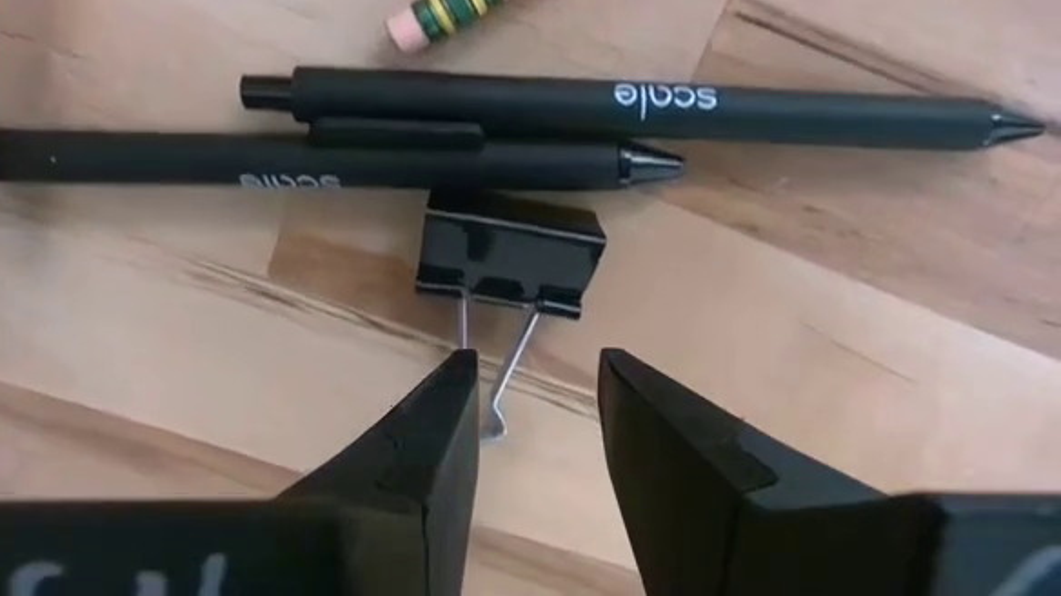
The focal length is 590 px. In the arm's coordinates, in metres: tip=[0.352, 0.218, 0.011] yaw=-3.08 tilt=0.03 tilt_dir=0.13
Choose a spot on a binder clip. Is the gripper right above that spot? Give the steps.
Binder clip: at (509, 246)
Going straight down, the gripper lands at: (543, 329)
Gap right in the picture ≈ -0.008 m
Gap up in the picture ≈ 0.023 m
Picture right, in the arm's axes = (cos(yaw), sin(yaw)) = (cos(-3.08), sin(-3.08)) = (-0.998, -0.062)
Picture up, in the arm's axes = (-sin(yaw), cos(yaw)) = (0.062, -0.998)
Move = gap right × picture right + gap up × picture up = -0.008 × (-0.998, -0.062) + 0.023 × (0.062, -0.998) = (0.009, -0.022) m
Target = tip + move = (0.352, 0.218) + (0.009, -0.022) = (0.361, 0.196) m
Length of the move = √(0.009² + (-0.022)²) = 0.024 m
Lined up (within 0.02 m)? 0.024 ≥ 0.02, so no
